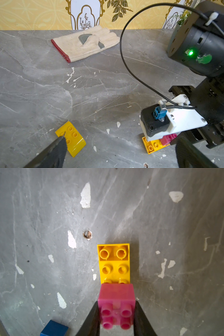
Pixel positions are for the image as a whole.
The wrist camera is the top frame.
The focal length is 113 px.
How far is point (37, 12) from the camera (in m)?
0.422
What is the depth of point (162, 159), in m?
0.254
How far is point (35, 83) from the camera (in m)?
0.304
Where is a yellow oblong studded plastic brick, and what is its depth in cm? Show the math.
Position in the image: (71, 141)
Endpoints: (62, 126), (80, 150)
Size in the image = √((80 − 62)² + (150 − 126)²) = 30 px
Actual size ≈ 6.0 cm
Depth = focal length × actual size / size in the image = 113 × 6.0 / 30 = 22.6 cm
